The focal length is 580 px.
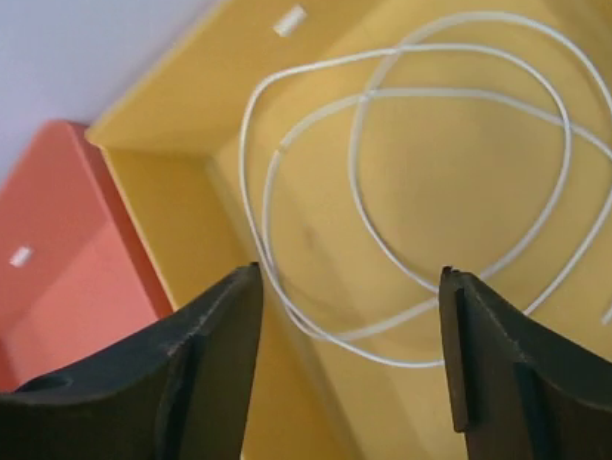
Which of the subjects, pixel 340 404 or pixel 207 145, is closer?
pixel 340 404

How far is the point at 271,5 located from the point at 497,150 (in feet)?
0.325

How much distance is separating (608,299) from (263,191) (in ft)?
0.497

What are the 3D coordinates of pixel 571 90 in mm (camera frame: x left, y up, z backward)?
(-93, 49, -193)

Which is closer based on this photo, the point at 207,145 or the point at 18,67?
the point at 18,67

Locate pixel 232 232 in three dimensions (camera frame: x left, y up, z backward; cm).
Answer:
(3.3, -0.1, -26.9)

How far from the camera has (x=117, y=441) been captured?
0.066m

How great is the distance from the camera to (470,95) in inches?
8.42

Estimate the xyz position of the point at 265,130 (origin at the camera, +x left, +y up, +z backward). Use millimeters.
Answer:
(18, 45, -266)

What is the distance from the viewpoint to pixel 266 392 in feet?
0.739

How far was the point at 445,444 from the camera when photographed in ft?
0.716

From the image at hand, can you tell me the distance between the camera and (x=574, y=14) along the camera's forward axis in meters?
0.190

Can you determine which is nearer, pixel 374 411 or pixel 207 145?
pixel 374 411

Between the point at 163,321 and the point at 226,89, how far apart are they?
6.24 inches

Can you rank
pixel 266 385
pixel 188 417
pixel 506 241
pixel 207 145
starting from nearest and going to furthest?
1. pixel 188 417
2. pixel 506 241
3. pixel 266 385
4. pixel 207 145

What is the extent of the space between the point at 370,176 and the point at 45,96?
0.136 m

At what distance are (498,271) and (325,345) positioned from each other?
81 millimetres

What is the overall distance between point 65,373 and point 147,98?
0.166m

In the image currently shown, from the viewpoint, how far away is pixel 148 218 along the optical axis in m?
0.236

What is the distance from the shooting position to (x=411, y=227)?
0.744 ft

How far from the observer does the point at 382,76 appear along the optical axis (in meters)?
0.236

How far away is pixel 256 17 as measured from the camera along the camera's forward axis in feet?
0.704

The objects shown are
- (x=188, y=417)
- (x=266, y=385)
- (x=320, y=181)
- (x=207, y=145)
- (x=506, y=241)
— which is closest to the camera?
(x=188, y=417)
